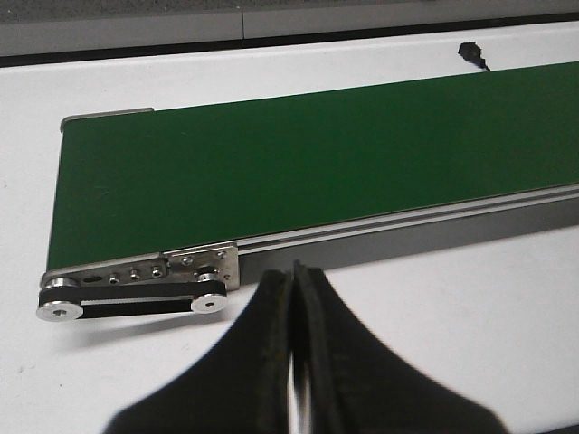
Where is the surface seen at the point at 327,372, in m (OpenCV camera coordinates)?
(0.006, 0.029, 0.073)

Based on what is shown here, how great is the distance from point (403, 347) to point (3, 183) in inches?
15.61

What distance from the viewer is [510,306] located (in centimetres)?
37.3

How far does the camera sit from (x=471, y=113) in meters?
0.414

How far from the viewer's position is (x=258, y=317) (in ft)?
0.302

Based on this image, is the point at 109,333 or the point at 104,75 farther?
the point at 104,75

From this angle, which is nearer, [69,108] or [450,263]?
[450,263]

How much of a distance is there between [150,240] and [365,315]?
18.0 cm

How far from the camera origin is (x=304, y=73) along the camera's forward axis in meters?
0.552

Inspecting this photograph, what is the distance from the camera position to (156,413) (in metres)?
0.060

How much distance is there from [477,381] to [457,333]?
1.46 inches

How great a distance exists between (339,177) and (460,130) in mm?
126

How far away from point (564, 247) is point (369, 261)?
0.599 ft

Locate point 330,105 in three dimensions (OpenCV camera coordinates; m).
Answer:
(0.038, -0.086, 0.416)

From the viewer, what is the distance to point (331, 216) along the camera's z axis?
1.108ft

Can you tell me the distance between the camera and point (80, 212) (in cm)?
33.1

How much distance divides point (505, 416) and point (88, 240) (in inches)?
12.73

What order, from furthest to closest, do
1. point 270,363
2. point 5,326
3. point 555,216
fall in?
1. point 555,216
2. point 5,326
3. point 270,363

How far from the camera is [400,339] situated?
1.154 ft

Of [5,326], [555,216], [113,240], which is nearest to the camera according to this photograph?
[113,240]

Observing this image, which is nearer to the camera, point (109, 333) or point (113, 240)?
point (113, 240)

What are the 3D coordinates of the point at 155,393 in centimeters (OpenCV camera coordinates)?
(-2.0, 2.8, 6.5)

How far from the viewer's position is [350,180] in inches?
14.20
